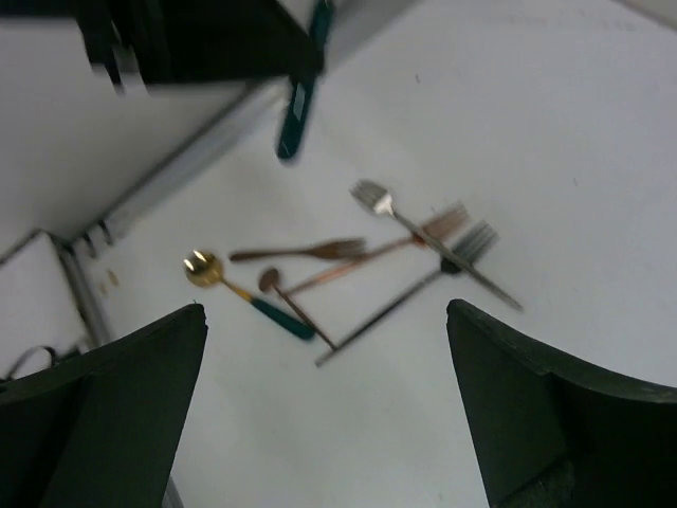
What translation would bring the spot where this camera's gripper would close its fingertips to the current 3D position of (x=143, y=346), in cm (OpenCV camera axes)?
(-4.4, 0.3, -4.6)

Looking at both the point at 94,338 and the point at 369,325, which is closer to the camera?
the point at 369,325

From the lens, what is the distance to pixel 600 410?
0.200ft

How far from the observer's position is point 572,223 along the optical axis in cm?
39.3

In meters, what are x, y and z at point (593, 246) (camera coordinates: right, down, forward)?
(0.233, -0.010, 0.381)

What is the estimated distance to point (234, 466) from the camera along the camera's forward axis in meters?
0.406

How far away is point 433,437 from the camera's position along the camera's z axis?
0.365 metres

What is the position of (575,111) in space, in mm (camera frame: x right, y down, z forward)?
(245, -152, 432)

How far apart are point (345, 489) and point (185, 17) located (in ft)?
1.221

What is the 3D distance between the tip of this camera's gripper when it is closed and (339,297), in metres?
0.287

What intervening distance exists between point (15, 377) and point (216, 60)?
544 mm

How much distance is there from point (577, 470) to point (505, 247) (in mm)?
360

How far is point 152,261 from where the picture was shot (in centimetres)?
52.3

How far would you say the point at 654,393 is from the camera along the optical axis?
0.065 metres

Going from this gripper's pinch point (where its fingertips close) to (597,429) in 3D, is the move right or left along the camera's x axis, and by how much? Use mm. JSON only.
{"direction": "right", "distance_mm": 44}

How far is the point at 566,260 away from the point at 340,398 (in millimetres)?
248

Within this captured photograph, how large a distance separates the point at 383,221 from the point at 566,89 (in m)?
0.242

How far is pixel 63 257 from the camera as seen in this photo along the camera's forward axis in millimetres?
582

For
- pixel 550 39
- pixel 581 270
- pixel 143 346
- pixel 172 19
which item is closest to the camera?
pixel 143 346

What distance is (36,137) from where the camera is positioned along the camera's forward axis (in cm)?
51.0

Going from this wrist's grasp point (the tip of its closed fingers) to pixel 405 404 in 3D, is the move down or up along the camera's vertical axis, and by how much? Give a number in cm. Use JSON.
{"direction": "down", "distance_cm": 11.5}

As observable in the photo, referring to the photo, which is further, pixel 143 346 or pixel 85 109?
pixel 85 109

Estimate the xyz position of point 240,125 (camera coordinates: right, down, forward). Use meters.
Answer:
(-0.136, -0.179, 0.566)

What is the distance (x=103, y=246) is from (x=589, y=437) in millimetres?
625

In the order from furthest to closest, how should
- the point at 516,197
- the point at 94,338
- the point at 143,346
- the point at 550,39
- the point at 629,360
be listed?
the point at 94,338, the point at 550,39, the point at 516,197, the point at 629,360, the point at 143,346

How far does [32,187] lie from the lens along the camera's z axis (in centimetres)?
55.2

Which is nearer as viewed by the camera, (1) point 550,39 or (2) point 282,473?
(2) point 282,473
